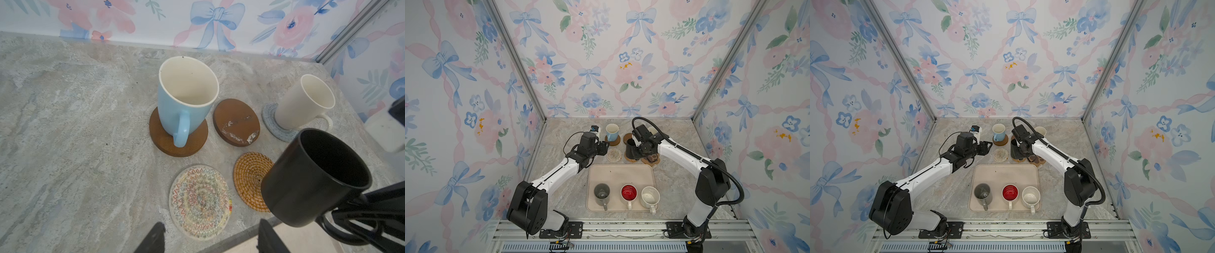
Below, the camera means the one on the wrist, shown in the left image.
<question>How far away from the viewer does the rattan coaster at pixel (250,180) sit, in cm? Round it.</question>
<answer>About 30 centimeters.</answer>
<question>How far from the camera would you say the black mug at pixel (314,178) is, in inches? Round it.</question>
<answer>6 inches.</answer>
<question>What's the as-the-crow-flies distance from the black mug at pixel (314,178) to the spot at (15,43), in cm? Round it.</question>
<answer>I get 50 centimeters.</answer>
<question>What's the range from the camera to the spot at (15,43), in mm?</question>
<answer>That's 309 millimeters.</answer>
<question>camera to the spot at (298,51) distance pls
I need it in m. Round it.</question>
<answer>Roughly 0.62 meters from the viewpoint.</answer>
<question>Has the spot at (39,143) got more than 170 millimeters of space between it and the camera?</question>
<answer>yep</answer>
